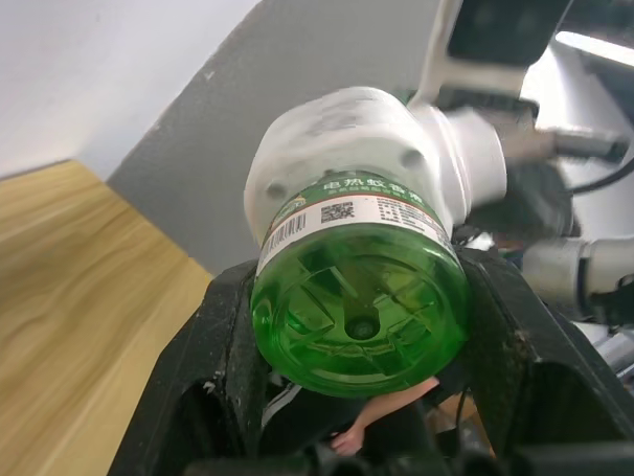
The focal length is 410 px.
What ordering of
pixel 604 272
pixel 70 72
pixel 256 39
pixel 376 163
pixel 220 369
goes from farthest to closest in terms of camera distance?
1. pixel 256 39
2. pixel 70 72
3. pixel 604 272
4. pixel 376 163
5. pixel 220 369

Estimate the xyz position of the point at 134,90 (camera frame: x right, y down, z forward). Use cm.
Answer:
(-21.2, -17.1, 48.0)

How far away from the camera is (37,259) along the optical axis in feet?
1.14

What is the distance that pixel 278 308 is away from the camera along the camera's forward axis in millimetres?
78

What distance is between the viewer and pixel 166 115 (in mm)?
624

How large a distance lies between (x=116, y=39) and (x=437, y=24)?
0.31m

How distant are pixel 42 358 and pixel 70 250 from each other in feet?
0.40

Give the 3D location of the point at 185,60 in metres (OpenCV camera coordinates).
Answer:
(-0.170, -0.230, 0.536)

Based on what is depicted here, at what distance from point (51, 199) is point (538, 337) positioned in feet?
1.51

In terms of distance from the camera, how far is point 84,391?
0.989ft

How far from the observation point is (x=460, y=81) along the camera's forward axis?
181mm

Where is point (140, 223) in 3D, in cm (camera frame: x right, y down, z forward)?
(-21.0, -1.7, 49.5)

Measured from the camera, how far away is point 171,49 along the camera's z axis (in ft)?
1.56

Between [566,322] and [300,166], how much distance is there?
0.220ft

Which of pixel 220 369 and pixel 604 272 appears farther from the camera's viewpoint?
pixel 604 272

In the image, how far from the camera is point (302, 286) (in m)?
0.08

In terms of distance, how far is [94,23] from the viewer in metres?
0.33

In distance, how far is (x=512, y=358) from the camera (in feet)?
0.21

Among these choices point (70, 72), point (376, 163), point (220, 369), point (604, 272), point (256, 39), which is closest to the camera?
point (220, 369)

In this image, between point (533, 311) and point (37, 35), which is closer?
point (533, 311)

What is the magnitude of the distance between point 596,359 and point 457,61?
15.3cm

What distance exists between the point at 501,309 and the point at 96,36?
389 mm

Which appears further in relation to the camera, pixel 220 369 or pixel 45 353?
pixel 45 353
